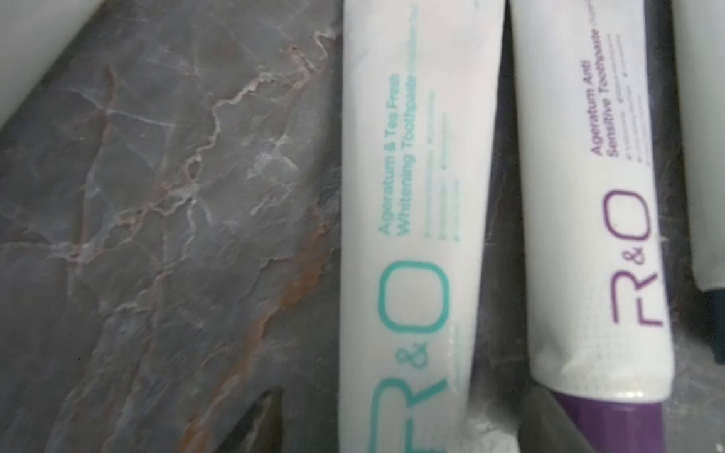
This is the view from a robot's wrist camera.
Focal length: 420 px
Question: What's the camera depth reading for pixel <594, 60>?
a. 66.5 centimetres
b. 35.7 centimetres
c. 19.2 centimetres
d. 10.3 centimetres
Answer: d

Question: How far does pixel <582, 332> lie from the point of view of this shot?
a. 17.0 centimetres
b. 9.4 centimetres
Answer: b

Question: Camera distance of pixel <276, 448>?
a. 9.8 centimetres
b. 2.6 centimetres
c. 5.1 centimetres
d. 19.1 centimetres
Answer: a

